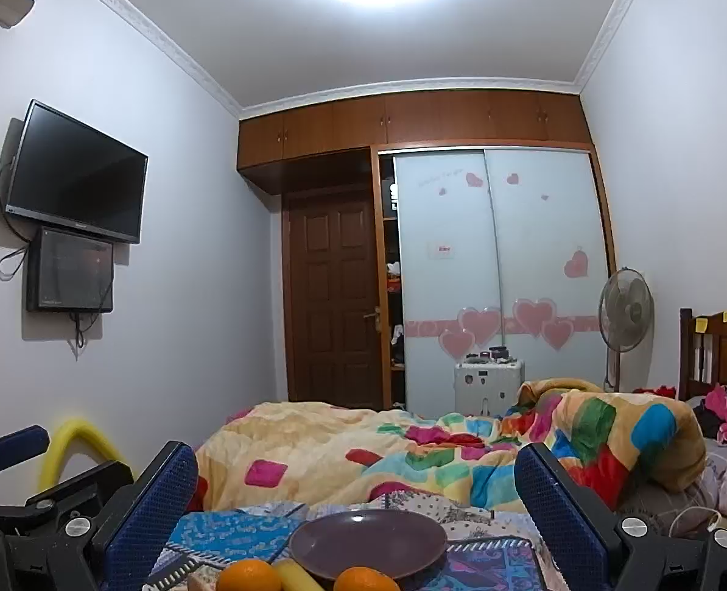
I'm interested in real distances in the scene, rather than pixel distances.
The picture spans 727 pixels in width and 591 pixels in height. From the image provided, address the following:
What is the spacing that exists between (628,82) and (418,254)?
1.73m

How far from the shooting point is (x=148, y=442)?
1458 mm

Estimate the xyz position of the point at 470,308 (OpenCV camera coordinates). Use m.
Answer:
(0.651, 0.071, 2.239)

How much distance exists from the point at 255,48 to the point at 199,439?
2347mm

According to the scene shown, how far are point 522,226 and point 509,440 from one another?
1562 mm

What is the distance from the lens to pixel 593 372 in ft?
6.55

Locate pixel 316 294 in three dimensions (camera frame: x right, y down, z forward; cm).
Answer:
(-37.7, -1.0, 305.2)

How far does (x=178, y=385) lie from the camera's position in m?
1.77

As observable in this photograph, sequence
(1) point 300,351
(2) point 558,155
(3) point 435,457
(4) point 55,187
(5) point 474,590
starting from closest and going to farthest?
(5) point 474,590
(3) point 435,457
(4) point 55,187
(2) point 558,155
(1) point 300,351

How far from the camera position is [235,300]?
2.48 meters

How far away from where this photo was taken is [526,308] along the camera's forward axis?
215.4 cm

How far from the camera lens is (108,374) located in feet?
4.23

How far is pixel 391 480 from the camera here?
2.116 feet

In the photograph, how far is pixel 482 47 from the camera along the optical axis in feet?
6.33

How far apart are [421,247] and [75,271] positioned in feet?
6.22

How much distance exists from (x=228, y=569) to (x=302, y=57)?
2.54 m

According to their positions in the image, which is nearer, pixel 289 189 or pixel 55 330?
pixel 55 330

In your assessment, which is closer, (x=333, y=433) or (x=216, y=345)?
(x=333, y=433)

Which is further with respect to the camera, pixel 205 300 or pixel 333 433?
pixel 205 300

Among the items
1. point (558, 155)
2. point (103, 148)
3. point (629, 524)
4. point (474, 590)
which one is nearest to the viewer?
point (629, 524)

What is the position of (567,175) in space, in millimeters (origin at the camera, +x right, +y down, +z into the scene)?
(1350, -835, 2165)

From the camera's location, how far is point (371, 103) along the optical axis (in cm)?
243.4

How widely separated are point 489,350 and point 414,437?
126.5 cm
